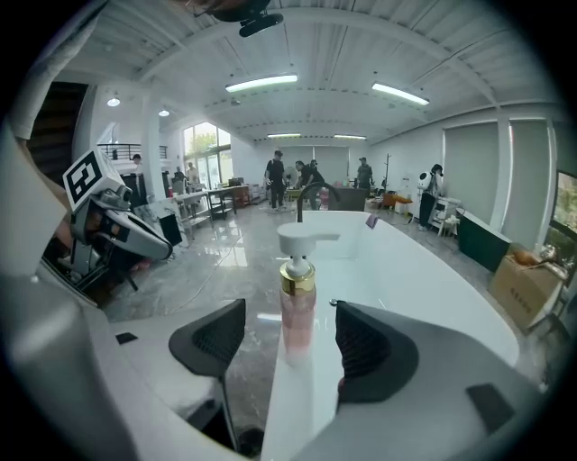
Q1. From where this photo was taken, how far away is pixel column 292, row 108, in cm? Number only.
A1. 285.6

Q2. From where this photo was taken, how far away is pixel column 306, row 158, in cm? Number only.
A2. 484.0

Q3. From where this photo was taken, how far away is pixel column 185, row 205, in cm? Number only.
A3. 204.0

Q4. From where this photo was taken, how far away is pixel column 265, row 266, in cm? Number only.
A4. 149.8

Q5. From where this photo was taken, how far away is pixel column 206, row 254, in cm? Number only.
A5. 173.3

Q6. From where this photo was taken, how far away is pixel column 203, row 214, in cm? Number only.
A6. 285.4

